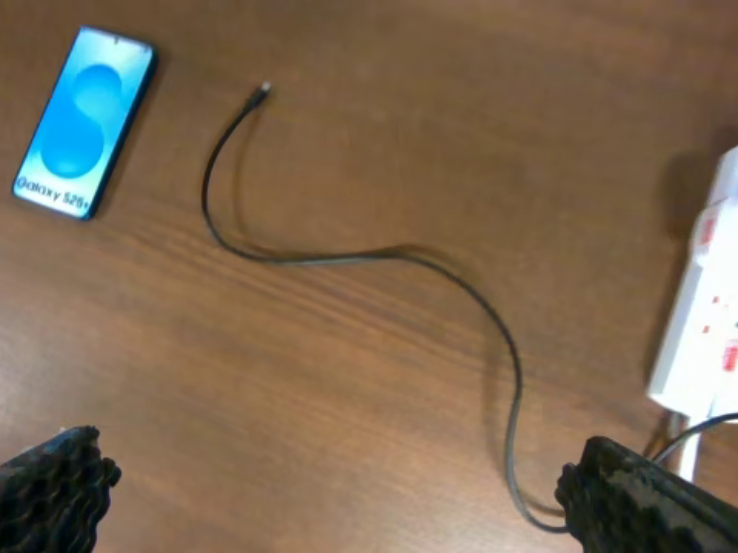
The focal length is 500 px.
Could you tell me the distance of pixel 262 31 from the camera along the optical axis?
0.42 meters

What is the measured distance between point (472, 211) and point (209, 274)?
8.51 inches

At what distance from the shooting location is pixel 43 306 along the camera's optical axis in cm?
39.3

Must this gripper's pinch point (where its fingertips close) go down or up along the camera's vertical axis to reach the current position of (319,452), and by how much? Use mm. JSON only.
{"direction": "down", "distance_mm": 99}

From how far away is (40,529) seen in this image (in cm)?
7.6

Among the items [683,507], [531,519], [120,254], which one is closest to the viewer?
[683,507]

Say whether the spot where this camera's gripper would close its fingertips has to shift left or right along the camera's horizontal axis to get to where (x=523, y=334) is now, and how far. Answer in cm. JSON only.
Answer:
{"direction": "right", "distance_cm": 12.3}

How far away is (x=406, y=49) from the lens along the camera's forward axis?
422 millimetres

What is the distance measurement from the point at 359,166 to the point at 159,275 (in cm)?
18.5

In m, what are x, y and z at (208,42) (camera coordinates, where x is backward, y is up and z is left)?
(-0.424, 0.203, 0.140)

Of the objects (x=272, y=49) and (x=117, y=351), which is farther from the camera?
(x=272, y=49)

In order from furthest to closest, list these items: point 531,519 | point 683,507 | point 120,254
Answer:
point 120,254, point 531,519, point 683,507

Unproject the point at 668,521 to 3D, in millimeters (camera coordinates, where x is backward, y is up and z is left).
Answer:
(-70, -34, -41)

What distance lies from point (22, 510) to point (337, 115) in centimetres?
38.4

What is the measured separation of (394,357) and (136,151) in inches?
10.81

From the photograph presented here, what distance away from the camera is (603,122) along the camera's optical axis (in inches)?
16.24

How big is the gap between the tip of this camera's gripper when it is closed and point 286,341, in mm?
300

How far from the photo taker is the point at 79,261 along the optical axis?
39.7cm

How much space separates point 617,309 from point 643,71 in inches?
7.83

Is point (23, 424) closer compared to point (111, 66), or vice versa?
point (23, 424)

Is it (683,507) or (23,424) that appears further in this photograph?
(23,424)

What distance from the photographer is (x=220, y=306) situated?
392mm

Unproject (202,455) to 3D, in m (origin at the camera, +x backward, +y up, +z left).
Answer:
(-0.378, -0.138, 0.129)

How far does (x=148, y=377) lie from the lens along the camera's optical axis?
0.39m

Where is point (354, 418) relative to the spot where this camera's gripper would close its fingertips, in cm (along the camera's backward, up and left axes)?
(-28.7, -7.4, 0.6)

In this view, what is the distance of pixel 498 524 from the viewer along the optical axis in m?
0.37

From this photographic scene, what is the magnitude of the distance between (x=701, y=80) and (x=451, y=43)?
20.5 cm
